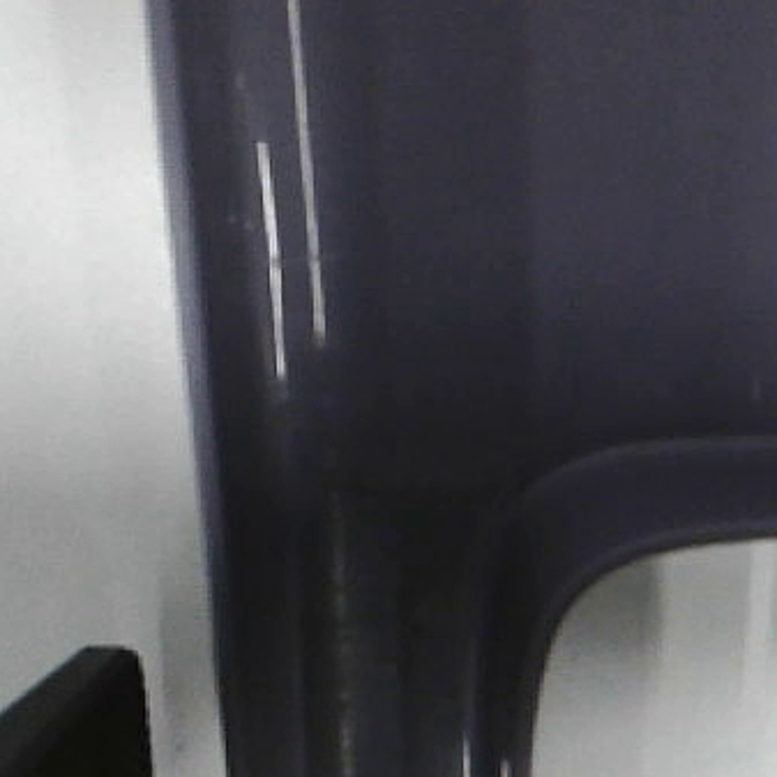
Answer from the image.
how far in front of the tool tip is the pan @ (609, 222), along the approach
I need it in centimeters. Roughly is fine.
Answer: 2 cm
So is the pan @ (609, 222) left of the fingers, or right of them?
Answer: right
